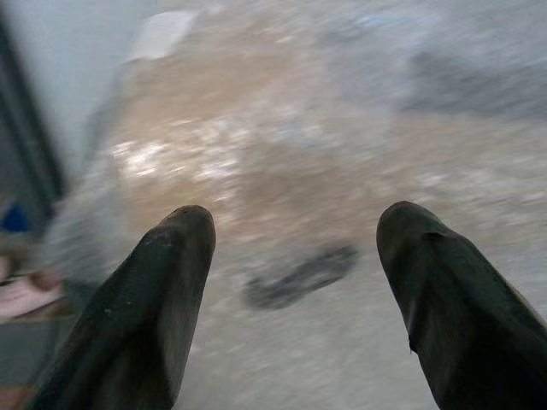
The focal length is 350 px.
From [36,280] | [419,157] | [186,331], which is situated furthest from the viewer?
[36,280]

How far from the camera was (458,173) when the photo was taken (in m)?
0.133

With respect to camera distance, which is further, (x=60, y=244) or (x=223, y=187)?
(x=60, y=244)

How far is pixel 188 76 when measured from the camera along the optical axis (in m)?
0.129

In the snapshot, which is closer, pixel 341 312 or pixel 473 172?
pixel 473 172

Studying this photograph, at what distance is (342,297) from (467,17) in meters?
0.137

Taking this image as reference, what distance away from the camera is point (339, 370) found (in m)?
0.185

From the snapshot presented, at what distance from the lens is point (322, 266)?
152mm

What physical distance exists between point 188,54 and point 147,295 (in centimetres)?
10.4

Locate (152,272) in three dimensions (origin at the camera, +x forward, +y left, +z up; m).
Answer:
(0.065, 0.023, -0.013)

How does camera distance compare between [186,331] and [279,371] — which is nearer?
[186,331]

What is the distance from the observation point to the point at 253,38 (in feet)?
0.447

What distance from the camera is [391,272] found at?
9.4 centimetres

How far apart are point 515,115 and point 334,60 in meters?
0.076

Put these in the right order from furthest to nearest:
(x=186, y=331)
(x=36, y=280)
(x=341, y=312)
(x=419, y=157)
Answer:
(x=36, y=280)
(x=341, y=312)
(x=419, y=157)
(x=186, y=331)

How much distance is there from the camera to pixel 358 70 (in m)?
0.130

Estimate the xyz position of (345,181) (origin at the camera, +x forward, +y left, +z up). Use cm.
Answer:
(13.4, -2.7, 0.8)

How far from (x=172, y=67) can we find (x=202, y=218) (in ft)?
0.202

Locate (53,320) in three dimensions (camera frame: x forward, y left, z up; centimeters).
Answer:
(91.6, 59.6, -31.6)

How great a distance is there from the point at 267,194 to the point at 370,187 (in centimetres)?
4.0

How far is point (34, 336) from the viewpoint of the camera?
0.890m

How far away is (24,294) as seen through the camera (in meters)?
0.898
